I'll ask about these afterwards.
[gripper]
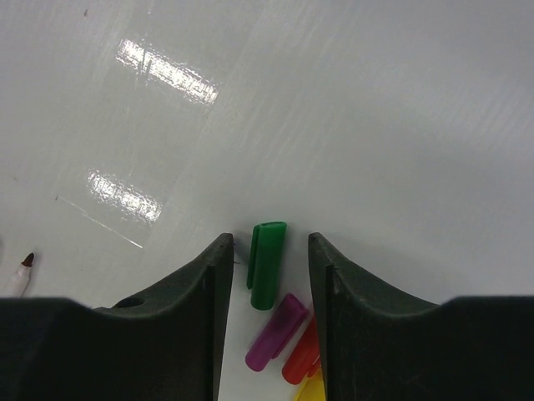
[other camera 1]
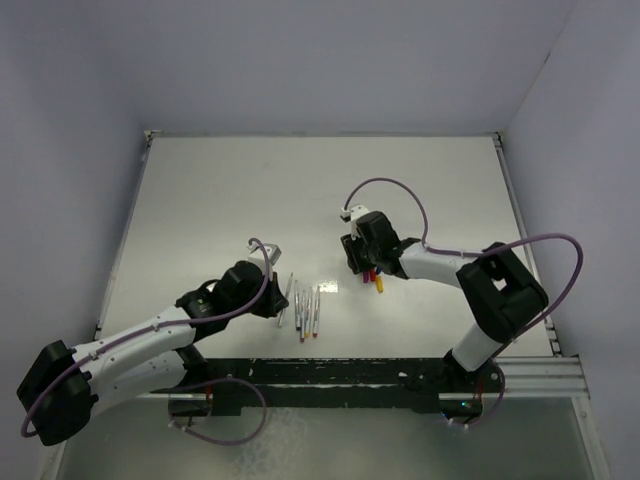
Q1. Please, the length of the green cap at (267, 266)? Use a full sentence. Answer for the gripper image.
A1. At full length, the green cap at (267, 266) measures close to 4.1 cm.

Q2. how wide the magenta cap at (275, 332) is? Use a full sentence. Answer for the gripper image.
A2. The real-world width of the magenta cap at (275, 332) is close to 1.3 cm.

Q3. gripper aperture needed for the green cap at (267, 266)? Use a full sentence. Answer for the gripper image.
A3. The green cap at (267, 266) is roughly 1.4 cm across.

